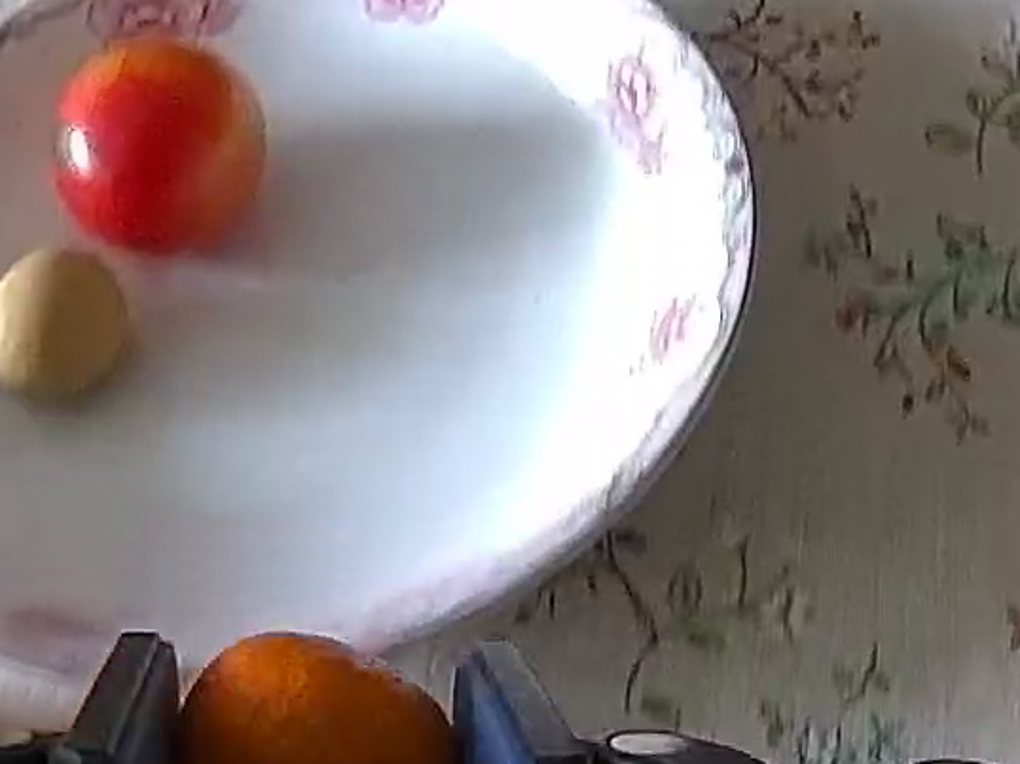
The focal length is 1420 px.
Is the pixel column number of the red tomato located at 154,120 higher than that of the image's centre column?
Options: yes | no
no
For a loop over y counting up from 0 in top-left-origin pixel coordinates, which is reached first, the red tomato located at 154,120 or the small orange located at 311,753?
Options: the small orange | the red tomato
the red tomato
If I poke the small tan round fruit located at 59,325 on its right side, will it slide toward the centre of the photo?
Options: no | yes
no
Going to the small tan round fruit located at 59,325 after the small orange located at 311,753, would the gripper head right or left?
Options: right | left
left
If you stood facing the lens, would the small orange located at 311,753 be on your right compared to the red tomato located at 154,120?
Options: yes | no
no
